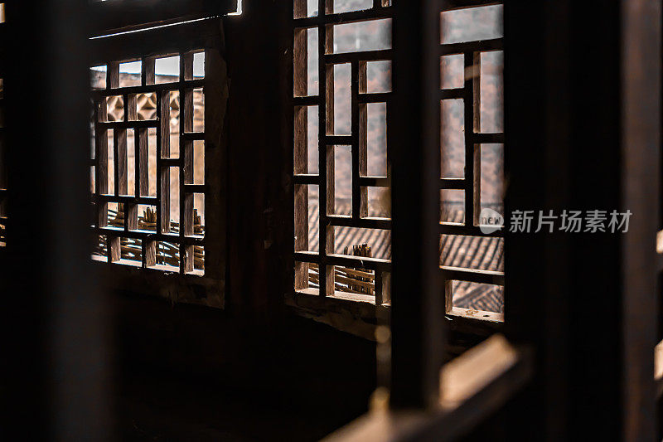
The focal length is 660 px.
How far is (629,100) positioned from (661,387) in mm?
489

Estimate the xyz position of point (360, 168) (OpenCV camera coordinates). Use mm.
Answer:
(130, -238, 3010)

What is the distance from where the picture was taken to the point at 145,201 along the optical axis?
396 cm

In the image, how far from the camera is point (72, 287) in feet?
0.99

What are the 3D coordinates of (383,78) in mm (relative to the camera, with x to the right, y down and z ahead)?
(570, -1568, 7262)

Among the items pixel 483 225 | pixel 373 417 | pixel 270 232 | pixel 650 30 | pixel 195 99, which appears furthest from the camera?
pixel 195 99

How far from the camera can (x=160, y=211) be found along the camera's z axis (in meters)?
3.89

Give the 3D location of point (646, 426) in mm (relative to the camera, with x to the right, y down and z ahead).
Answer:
(457, 298, 956)

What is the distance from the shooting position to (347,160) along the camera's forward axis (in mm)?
8430

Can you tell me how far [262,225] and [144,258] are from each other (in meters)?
1.00

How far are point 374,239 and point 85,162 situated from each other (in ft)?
22.8

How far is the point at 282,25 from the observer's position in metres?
3.27

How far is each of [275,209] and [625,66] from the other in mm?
2615

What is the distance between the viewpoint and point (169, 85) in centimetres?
375

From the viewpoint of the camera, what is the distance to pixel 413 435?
52cm

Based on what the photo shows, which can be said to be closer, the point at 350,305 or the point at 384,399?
the point at 384,399

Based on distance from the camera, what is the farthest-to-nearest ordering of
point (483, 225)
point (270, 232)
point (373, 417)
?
1. point (270, 232)
2. point (483, 225)
3. point (373, 417)

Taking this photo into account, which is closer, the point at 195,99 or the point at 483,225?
the point at 483,225

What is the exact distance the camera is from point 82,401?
0.30m

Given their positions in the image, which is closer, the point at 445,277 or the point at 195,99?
the point at 445,277

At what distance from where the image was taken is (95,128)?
13.6ft

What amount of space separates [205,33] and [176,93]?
6.23 m

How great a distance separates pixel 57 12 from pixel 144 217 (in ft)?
18.7
